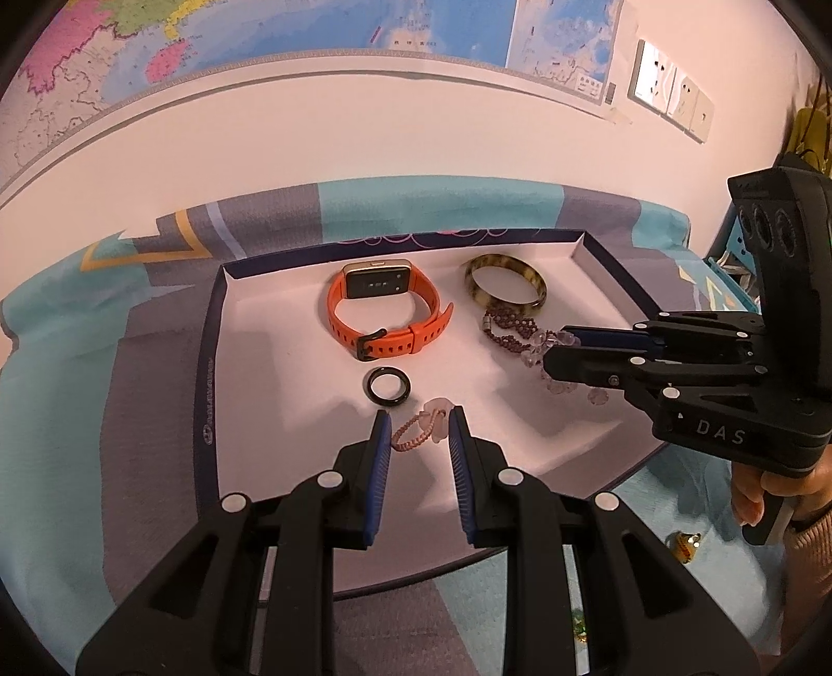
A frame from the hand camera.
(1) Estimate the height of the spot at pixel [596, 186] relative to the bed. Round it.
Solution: The spot at pixel [596, 186] is 4 cm above the bed.
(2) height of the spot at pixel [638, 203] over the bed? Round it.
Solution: Measured up from the bed, the spot at pixel [638, 203] is at 3 cm.
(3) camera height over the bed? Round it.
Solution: The lens's height over the bed is 14 cm.
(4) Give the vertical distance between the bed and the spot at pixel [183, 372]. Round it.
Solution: Measured up from the bed, the spot at pixel [183, 372] is at 0 cm.
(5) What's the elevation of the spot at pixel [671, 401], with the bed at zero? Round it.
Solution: Measured up from the bed, the spot at pixel [671, 401] is at 7 cm.
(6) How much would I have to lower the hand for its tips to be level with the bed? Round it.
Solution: The fingertips are 2 cm off the bed.
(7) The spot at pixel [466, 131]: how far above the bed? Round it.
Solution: Relative to the bed, the height of the spot at pixel [466, 131] is 8 cm.
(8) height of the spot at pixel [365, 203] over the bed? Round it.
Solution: Relative to the bed, the height of the spot at pixel [365, 203] is 2 cm.
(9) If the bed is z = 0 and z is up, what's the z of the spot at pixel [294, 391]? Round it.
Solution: Relative to the bed, the height of the spot at pixel [294, 391] is 0 cm.
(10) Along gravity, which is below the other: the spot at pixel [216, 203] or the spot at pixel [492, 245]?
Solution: The one that's lower is the spot at pixel [492, 245].
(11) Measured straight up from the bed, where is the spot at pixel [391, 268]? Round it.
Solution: Relative to the bed, the height of the spot at pixel [391, 268] is 2 cm.
